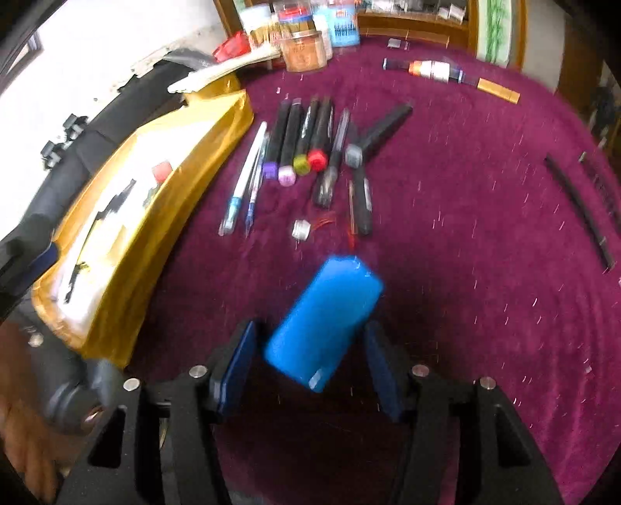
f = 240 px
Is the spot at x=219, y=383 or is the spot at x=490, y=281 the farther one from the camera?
The spot at x=490, y=281

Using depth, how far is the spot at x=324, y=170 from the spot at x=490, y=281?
About 0.142 m

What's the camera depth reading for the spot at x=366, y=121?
About 0.217 m

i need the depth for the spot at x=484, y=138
About 0.181 m

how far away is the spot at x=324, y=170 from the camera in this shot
About 0.173 m

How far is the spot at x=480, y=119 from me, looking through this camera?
About 0.200 m

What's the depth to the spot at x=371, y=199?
About 0.164 m

